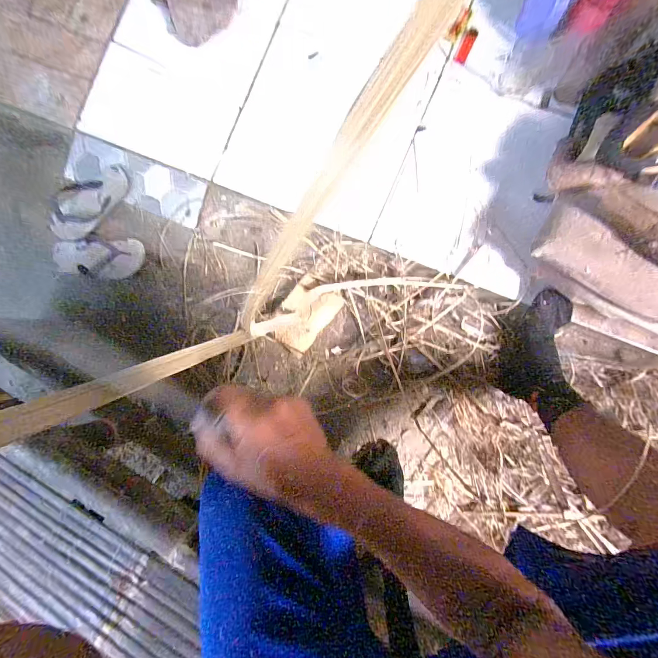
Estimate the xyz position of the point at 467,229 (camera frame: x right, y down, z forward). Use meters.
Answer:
(0.291, -0.207, 0.715)

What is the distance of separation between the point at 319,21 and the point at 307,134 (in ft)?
0.830

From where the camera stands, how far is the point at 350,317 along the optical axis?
0.796 m

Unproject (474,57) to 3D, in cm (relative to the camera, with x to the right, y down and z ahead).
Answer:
(30.7, -57.2, 72.0)

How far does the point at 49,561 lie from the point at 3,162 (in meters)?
0.999

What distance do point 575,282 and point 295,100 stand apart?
70.0 centimetres

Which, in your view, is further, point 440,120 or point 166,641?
point 440,120

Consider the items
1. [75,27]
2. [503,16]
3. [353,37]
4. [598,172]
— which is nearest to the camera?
[598,172]

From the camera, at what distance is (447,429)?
761mm

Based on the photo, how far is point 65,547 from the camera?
0.503 meters

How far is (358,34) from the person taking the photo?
768mm

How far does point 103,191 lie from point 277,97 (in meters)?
0.488

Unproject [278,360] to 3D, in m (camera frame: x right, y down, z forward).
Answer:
(-0.122, 0.076, 0.826)

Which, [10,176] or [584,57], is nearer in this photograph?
[584,57]

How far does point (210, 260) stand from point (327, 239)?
296 mm

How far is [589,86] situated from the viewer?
66.8cm

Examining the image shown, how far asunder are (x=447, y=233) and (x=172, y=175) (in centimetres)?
65.5

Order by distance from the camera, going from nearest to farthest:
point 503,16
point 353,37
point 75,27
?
point 503,16 < point 353,37 < point 75,27

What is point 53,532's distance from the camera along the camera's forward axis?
20.03 inches

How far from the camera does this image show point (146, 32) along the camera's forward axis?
0.848 metres

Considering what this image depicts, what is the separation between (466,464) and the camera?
751 mm

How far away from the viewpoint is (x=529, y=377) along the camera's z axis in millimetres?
692

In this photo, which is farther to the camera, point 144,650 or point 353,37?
point 353,37
